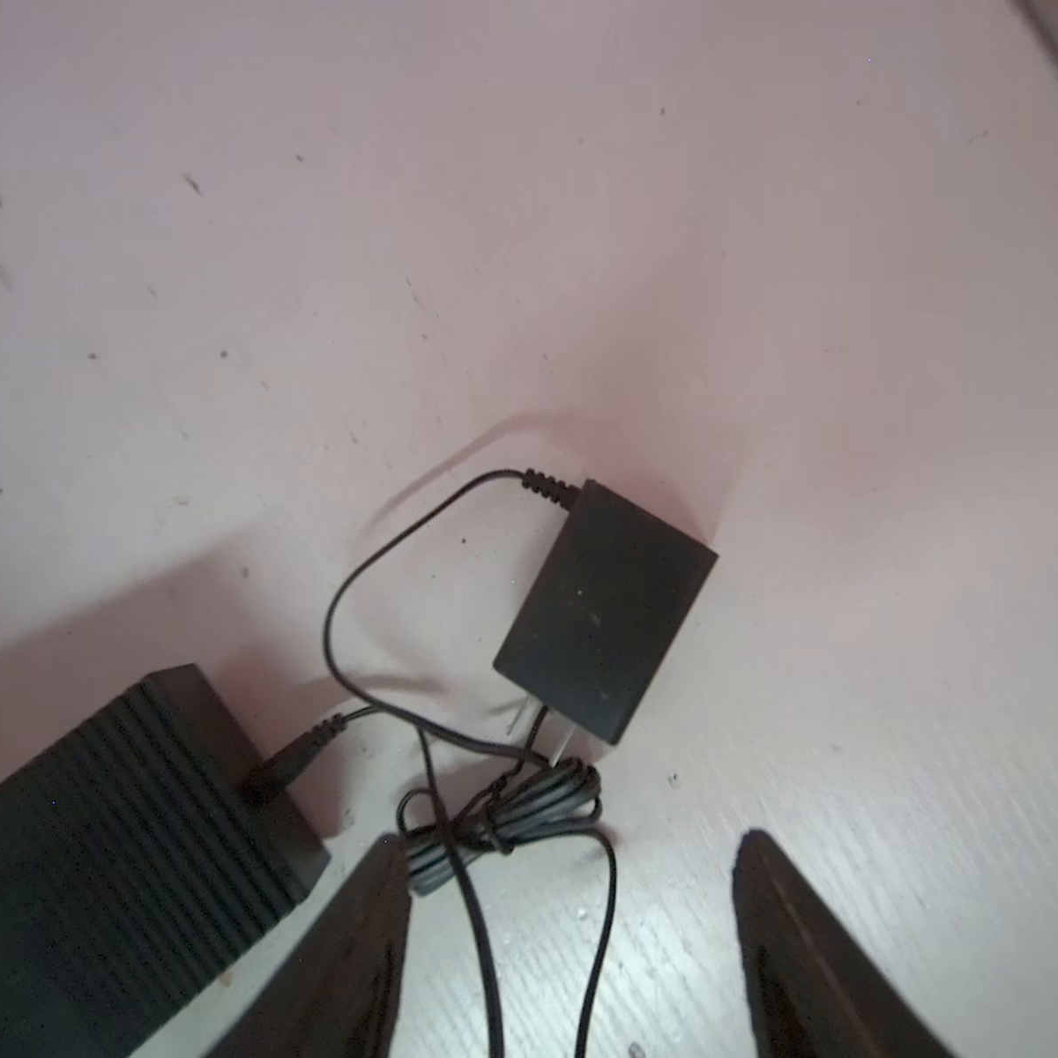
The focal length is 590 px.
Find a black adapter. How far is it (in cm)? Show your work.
Pixel: (615, 589)
Opposite edges: (549, 707), (652, 514)
Span in pixels = sqrt((652 - 549)^2 + (707 - 514)^2) = 219 px
Real span ≈ 4.8 cm
Distance = focal length * real span / span in pixels = 590 * 4.8 / 219 = 12.9 cm
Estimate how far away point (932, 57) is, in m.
0.14
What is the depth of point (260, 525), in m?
0.18
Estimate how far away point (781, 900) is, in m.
0.07
